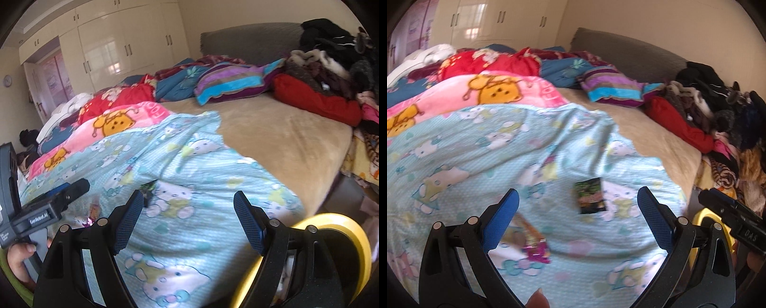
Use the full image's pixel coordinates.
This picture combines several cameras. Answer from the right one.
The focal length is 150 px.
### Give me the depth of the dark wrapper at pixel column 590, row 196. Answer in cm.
24.0cm

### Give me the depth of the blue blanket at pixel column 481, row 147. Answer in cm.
26.6cm

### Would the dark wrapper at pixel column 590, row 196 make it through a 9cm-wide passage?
yes

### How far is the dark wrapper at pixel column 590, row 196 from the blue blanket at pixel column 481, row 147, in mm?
243mm

